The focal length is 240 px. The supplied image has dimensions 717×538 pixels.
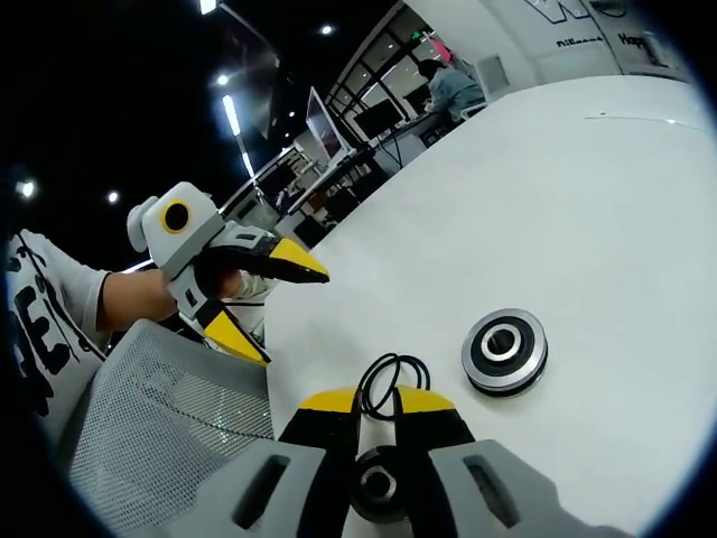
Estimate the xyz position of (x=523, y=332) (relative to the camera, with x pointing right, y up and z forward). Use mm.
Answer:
(70, -26, 89)

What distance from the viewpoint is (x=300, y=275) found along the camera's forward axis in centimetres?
16.2

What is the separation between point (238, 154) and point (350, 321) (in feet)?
15.484

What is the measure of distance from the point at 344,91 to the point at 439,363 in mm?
4952

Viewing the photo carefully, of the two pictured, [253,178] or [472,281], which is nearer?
[472,281]

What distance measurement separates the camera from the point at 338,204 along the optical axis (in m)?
3.282

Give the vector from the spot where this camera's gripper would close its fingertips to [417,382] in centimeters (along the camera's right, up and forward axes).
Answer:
(2.3, -0.1, 0.1)

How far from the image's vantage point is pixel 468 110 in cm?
137.1

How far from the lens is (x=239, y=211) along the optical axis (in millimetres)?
4446

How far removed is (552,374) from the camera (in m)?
0.078

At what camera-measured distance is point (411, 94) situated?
2.563 metres

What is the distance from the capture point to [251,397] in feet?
0.726

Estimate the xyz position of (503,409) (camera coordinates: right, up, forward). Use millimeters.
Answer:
(61, -62, 84)

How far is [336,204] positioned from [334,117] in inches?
109.74

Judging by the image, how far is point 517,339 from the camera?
88 millimetres

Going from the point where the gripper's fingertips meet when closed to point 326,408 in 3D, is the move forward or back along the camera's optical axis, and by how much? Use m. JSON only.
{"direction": "back", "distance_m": 0.046}

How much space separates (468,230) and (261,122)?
925 millimetres

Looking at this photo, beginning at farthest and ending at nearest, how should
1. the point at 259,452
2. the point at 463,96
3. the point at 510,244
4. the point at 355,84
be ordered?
the point at 355,84, the point at 463,96, the point at 510,244, the point at 259,452

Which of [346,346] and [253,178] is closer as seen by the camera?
[346,346]

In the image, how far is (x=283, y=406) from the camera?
0.184 m

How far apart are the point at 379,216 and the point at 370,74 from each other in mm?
4178

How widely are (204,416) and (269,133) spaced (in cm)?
97.8

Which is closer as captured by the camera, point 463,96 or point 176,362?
point 176,362

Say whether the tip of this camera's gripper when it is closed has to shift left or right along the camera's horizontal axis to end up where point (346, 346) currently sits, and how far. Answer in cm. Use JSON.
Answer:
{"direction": "left", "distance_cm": 2.4}

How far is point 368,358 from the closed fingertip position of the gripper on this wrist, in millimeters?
44

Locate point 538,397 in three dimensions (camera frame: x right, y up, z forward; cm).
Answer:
(7.5, -5.5, 7.6)

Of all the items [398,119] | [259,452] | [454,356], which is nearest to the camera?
[259,452]
